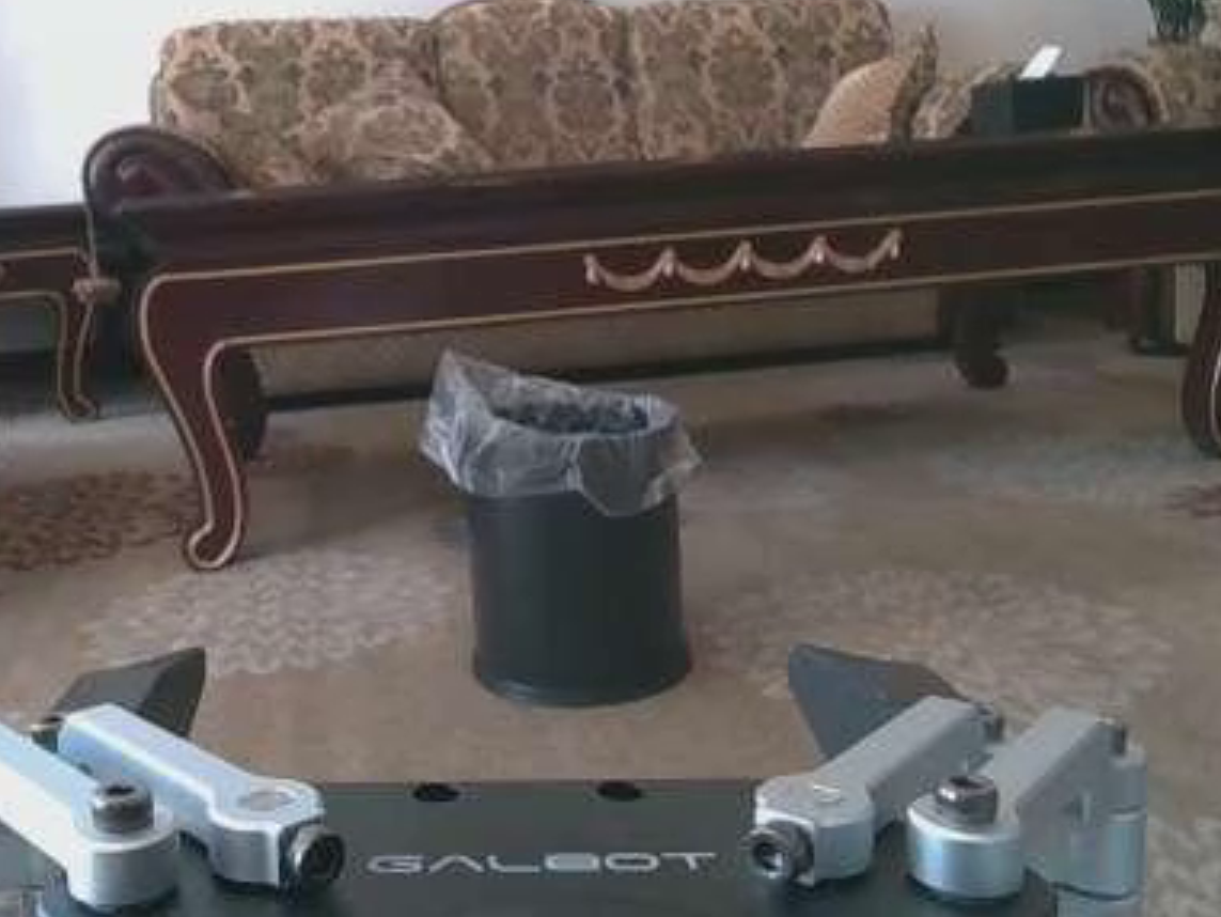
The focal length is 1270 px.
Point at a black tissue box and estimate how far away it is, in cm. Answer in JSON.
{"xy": [1017, 107], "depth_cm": 196.5}
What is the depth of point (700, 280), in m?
1.772
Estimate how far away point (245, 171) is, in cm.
289.1
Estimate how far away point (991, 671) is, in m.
1.221
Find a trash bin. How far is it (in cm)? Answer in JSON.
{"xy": [568, 476], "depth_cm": 118.0}
